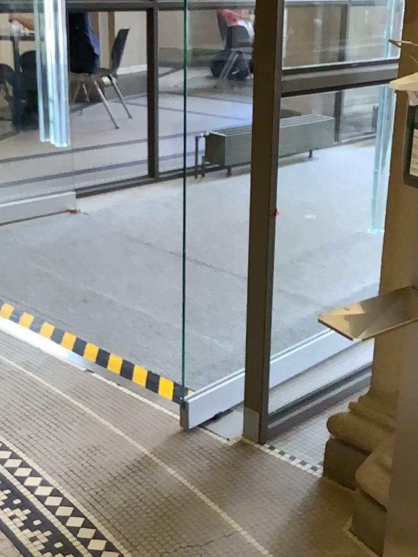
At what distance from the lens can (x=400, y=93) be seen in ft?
5.69

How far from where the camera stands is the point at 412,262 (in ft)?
6.22

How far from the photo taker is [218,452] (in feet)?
9.42

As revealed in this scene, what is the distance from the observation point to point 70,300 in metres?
4.02

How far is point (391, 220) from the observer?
6.88ft

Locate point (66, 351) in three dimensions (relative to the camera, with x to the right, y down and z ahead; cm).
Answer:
(-55, 28, 354)

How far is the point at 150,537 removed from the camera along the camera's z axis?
2443mm

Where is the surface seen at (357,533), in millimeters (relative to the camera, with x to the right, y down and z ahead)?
(402, 690, 2434)

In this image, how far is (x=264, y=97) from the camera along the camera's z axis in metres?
2.53

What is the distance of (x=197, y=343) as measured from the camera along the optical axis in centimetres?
366

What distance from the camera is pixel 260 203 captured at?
8.66 feet

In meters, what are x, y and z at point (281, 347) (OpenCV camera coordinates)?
(0.29, 0.27, 3.58)
